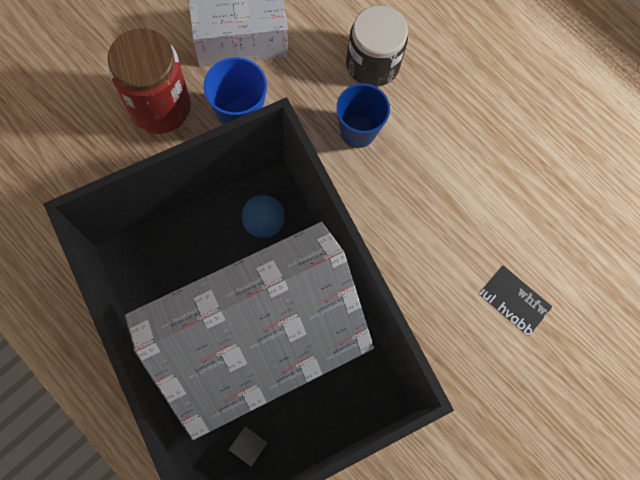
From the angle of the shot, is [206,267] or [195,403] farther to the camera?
[206,267]

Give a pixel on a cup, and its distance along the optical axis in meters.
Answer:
[235,88], 0.986 meters

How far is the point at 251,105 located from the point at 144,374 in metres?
0.401

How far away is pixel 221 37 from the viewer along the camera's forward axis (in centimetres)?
96.2

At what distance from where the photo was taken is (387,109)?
37.05 inches

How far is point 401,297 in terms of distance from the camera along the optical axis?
0.950m

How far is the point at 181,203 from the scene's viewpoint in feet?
3.140

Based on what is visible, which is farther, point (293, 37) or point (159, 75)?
point (293, 37)

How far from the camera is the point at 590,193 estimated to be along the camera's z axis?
1000 mm

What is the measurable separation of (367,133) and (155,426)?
1.465ft

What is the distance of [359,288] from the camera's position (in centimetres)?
89.0

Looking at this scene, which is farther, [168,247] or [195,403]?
[168,247]

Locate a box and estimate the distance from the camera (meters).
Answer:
(252, 330), 0.706 meters

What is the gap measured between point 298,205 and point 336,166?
7.9cm

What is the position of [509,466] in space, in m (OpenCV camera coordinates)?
(0.239, 0.285, 0.898)

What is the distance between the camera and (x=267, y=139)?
0.897 m

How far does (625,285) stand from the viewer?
0.967 m

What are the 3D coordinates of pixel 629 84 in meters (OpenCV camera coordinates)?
(0.455, -0.228, 1.048)

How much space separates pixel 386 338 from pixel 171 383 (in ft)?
0.926
